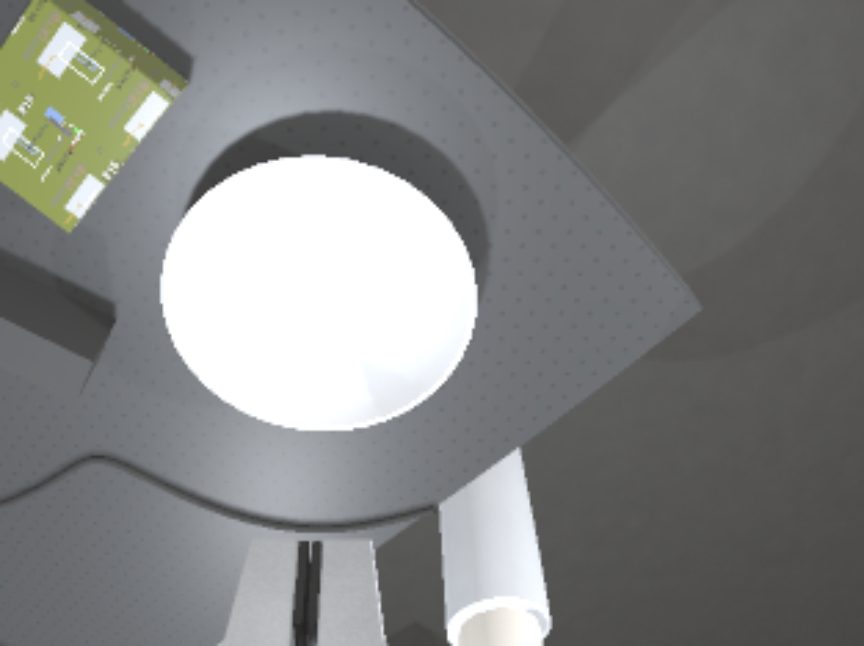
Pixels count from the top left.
the box located at x=64, y=106 left-right offset relative to the gripper: 5.5 in to the left
the bowl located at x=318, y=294 from gripper fingertips: 12.4 in
end effector tip to the surface at x=351, y=40 distance: 11.9 in
range to the box located at x=64, y=106: 13.3 in
